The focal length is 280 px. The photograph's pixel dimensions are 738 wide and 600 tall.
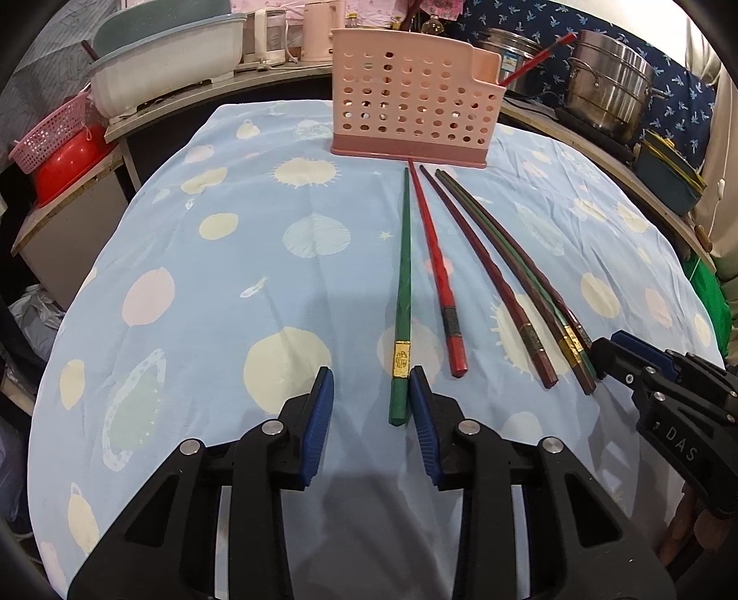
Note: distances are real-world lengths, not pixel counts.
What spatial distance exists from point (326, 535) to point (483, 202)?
271 millimetres

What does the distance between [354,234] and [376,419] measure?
129mm

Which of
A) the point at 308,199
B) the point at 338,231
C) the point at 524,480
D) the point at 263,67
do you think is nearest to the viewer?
the point at 524,480

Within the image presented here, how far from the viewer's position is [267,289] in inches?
6.32

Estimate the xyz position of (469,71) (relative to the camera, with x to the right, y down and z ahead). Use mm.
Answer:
(100, -227, 201)

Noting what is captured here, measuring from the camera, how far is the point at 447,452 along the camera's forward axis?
7.0cm

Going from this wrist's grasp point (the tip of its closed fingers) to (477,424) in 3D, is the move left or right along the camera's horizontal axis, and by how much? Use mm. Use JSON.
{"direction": "right", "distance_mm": 33}

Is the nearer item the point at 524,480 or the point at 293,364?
the point at 524,480

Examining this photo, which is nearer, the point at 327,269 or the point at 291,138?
the point at 327,269

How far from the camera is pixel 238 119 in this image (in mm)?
344

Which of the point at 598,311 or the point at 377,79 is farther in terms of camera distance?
the point at 377,79

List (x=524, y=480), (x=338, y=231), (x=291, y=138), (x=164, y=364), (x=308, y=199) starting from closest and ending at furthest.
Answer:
(x=524, y=480), (x=164, y=364), (x=338, y=231), (x=308, y=199), (x=291, y=138)

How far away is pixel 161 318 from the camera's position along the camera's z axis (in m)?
0.139

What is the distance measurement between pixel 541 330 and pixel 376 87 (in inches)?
10.28

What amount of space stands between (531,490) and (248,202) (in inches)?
10.04

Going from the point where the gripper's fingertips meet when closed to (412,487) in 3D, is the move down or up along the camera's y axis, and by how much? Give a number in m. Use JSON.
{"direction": "down", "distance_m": 0.043}

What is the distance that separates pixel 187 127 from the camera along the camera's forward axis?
0.446m

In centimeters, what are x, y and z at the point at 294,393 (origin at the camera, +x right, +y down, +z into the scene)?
(-3.4, 4.3, 12.2)

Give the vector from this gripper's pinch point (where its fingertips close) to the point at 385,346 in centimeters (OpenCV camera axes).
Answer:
(0.8, -1.1, 1.2)

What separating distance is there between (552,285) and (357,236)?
150mm

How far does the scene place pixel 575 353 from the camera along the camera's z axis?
139 millimetres

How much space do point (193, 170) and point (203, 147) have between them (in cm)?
7.4

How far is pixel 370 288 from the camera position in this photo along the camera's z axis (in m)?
0.167

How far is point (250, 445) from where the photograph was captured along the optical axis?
6.7 cm

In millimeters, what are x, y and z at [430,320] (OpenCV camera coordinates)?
(34, 12, 155)

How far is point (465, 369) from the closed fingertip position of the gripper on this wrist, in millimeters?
48

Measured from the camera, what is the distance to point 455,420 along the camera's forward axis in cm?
8.4
